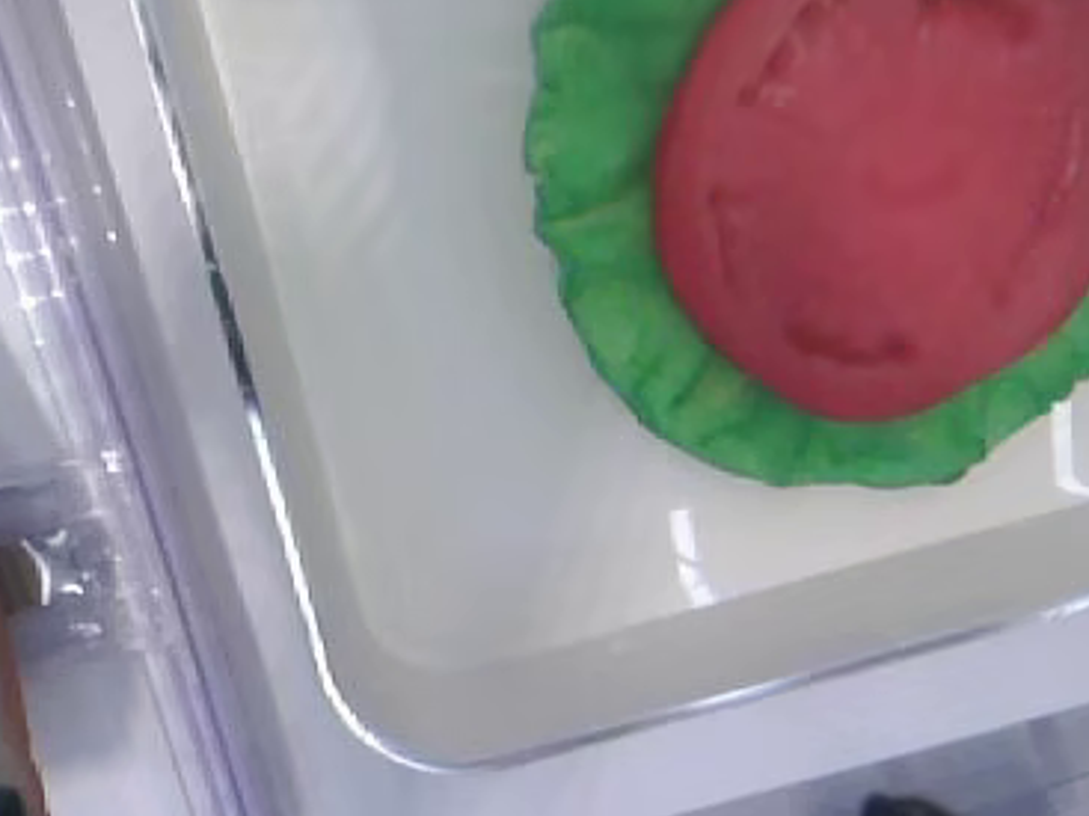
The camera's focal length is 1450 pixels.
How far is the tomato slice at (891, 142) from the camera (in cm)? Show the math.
Actual span ≈ 7.8 cm
Edges: (722, 15), (1088, 289)
Span in the image = √((1088 - 722)² + (289 - 15)²) = 457 px
Distance = focal length × actual span / span in the image = 1450 × 7.8 / 457 = 24.7 cm
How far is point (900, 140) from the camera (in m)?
0.237
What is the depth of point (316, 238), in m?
0.260
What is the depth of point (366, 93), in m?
0.254
